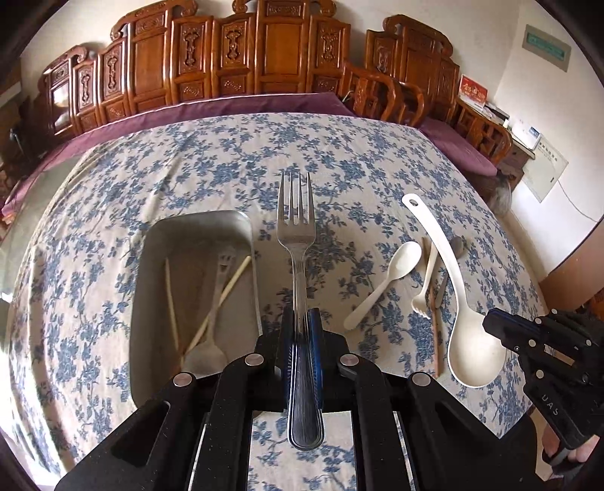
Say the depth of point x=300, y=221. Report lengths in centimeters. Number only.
16.0

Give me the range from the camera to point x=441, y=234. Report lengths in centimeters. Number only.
15.2

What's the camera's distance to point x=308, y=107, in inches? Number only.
33.6

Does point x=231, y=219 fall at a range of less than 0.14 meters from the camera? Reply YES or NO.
NO

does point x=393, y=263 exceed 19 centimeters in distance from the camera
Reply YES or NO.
YES

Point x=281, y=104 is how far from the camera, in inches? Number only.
33.7

